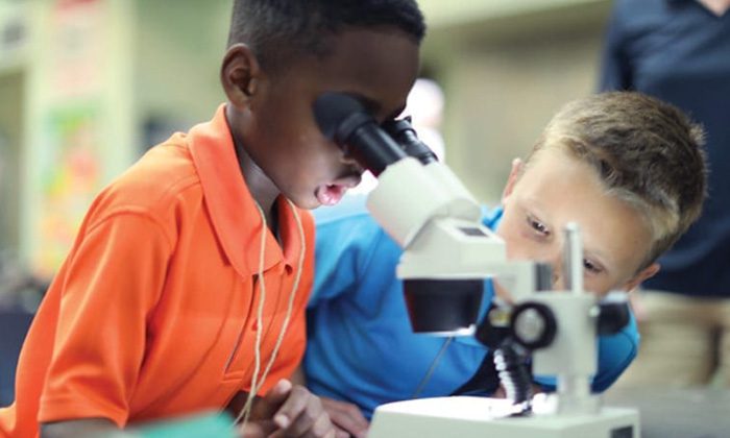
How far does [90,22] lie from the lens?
3.90m

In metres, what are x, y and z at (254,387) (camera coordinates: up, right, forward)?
(-0.15, -0.10, 0.82)

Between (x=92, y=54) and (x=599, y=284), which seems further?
(x=92, y=54)

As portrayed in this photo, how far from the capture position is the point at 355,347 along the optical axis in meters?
1.04

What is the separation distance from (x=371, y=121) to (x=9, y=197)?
490cm

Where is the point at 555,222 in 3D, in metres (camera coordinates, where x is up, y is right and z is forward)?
(0.00, 0.18, 0.86)

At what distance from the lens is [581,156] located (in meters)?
0.89

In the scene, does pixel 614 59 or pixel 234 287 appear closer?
pixel 234 287

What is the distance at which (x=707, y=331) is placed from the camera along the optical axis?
167cm

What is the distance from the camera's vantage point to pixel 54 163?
407 centimetres

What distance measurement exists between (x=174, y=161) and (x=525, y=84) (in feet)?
9.35

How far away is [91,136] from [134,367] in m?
3.44

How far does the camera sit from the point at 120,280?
0.66 meters

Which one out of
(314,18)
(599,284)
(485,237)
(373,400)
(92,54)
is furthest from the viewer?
(92,54)

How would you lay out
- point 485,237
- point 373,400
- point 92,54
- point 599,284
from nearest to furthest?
point 485,237, point 599,284, point 373,400, point 92,54

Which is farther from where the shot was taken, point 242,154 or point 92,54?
point 92,54

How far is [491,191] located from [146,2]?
5.66 ft

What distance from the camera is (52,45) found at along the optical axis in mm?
4168

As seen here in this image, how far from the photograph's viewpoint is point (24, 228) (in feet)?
14.2

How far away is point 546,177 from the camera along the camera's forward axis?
2.97 feet

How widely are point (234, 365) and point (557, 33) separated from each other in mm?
2804

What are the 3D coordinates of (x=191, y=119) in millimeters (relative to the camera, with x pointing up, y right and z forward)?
(460, -802, 4125)

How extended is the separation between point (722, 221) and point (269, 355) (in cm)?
102
